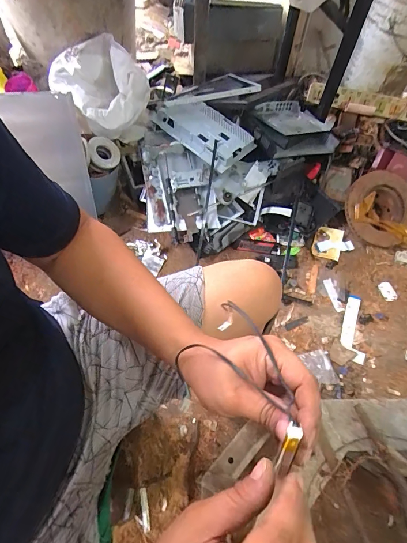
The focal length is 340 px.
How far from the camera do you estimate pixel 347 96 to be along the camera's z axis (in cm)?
119.7

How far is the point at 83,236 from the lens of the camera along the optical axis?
358 millimetres

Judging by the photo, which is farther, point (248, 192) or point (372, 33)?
point (372, 33)

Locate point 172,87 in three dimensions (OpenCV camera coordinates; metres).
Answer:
(-0.134, -0.784, 1.435)

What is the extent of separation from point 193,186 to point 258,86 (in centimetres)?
34.7

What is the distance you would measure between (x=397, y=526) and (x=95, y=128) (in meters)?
1.292

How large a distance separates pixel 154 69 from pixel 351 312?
1427 mm

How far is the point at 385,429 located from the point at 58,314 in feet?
1.694

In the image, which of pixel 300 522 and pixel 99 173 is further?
pixel 99 173

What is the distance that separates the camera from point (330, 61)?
1.477 m

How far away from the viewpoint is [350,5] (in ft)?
3.282

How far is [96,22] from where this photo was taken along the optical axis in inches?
42.85

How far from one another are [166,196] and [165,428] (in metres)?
0.646

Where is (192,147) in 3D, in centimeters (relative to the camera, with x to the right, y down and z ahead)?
(-3.3, -38.3, 104.2)

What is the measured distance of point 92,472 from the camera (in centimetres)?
41.6

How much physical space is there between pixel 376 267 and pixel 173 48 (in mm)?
1604

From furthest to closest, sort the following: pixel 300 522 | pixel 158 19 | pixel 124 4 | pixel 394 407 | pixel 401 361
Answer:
pixel 158 19, pixel 124 4, pixel 401 361, pixel 394 407, pixel 300 522

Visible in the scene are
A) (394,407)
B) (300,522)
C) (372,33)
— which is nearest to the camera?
(300,522)

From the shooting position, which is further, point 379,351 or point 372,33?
point 372,33

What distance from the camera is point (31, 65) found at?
115.2cm

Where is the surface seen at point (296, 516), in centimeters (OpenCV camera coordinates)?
(5.1, 13.5, 18.5)

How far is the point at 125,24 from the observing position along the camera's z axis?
3.838ft

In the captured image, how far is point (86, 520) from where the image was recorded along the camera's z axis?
0.429 m
